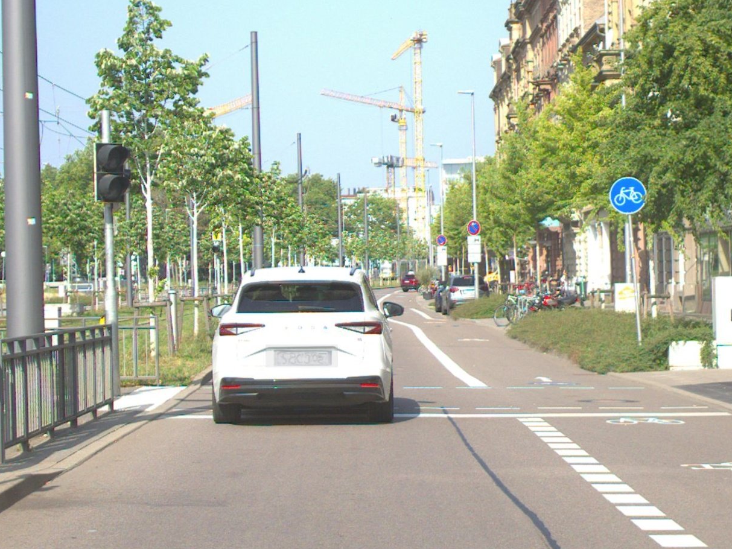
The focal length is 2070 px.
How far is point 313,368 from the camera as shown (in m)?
19.5

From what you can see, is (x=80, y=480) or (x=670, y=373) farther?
(x=670, y=373)

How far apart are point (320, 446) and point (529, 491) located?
3819 millimetres

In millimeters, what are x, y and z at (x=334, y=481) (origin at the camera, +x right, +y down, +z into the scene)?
(-231, 1474, 14816)

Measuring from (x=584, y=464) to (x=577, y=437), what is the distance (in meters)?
2.63

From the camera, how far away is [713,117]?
33663mm

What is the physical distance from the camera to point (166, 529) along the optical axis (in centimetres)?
1197

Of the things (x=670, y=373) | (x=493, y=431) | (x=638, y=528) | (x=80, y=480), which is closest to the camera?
(x=638, y=528)

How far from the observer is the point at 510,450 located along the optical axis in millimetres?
17129

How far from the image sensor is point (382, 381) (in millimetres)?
19501

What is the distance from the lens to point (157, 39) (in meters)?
35.1

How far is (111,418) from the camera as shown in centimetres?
2095

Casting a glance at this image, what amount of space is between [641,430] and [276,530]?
26.5ft

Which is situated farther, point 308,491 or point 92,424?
point 92,424

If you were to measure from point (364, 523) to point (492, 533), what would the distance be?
0.84 metres

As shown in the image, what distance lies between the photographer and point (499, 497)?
537 inches

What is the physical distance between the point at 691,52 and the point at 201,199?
13864mm

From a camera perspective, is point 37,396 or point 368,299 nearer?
point 37,396

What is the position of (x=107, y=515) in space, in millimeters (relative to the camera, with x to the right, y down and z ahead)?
(-1589, 1471, 12697)

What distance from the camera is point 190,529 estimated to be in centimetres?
1208

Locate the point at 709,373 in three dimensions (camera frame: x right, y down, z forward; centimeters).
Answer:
(497, 141, 2987)

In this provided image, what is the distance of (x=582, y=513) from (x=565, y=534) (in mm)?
850

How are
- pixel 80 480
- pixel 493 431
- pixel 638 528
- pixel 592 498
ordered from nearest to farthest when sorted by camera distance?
pixel 638 528, pixel 592 498, pixel 80 480, pixel 493 431
